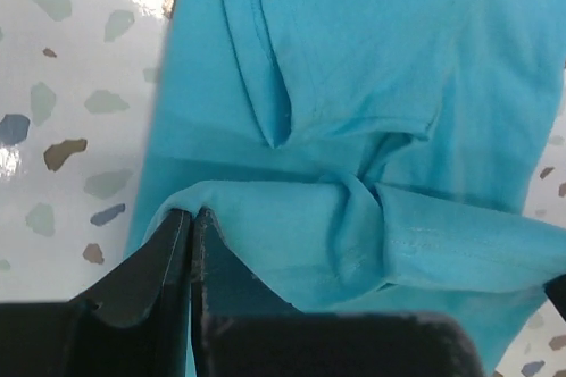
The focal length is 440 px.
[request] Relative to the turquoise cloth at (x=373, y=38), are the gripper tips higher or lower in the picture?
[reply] lower
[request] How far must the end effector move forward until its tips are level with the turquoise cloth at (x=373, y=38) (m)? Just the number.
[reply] 0.081
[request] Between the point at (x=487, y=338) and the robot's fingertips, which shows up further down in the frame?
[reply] the point at (x=487, y=338)
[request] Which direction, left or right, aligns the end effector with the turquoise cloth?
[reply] right
